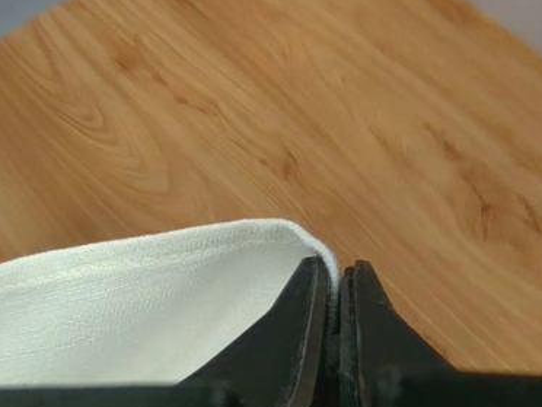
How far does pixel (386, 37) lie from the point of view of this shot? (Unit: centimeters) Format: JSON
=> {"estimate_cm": 60.2}
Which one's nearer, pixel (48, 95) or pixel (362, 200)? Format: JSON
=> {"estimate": "pixel (362, 200)"}
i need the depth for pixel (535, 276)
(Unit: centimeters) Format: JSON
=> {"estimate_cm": 46.5}
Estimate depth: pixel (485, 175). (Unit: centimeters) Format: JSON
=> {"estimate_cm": 51.4}
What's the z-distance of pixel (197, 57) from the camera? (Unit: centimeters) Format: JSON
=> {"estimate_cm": 61.1}
